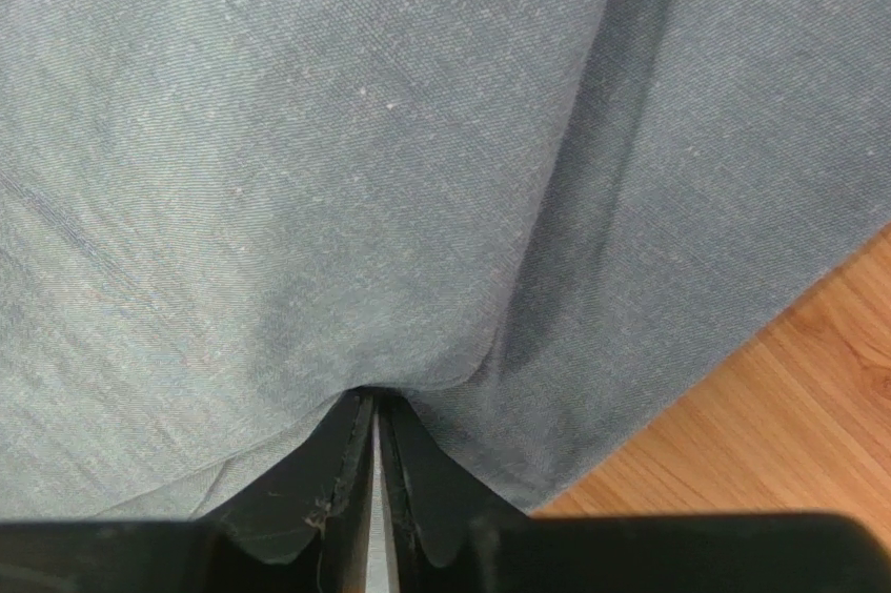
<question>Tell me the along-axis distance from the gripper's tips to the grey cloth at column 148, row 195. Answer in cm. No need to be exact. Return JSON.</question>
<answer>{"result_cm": 3}</answer>
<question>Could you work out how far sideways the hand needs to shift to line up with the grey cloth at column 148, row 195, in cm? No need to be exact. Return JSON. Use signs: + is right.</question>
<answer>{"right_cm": -5}</answer>
